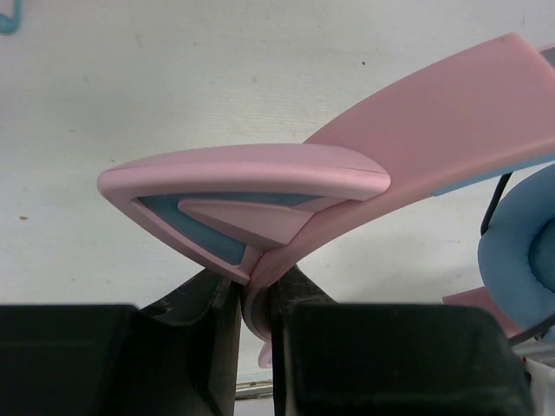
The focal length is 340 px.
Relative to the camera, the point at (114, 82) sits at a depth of 339 millimeters.
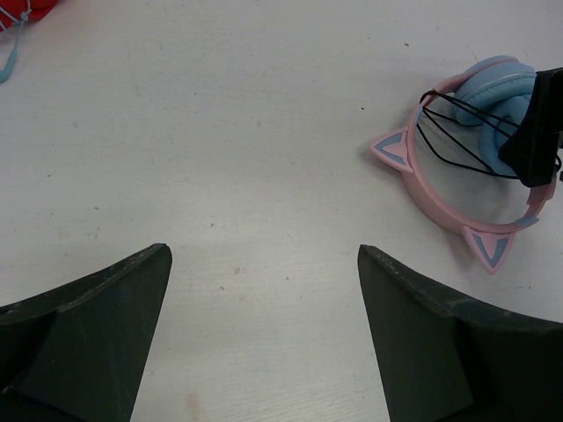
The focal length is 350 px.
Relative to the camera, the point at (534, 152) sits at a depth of 298 millimeters.
